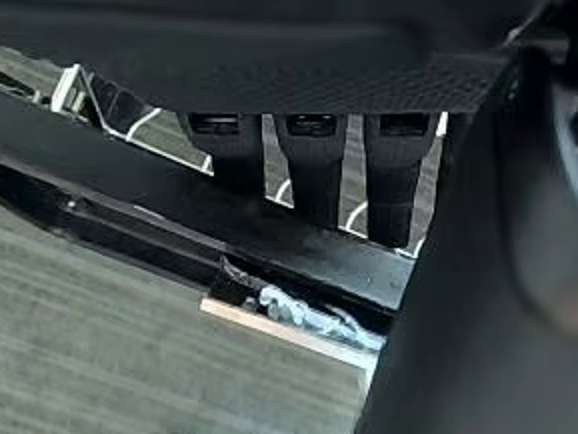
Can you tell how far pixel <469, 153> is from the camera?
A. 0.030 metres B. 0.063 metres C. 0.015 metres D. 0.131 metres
B
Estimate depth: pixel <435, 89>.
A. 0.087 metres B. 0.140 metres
A
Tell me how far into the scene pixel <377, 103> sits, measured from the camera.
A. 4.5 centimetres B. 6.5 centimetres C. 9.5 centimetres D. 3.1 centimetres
C
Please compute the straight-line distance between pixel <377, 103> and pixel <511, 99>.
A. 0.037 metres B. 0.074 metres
A
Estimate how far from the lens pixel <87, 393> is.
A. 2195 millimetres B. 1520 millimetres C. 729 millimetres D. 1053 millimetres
C
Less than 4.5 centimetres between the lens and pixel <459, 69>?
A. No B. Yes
A
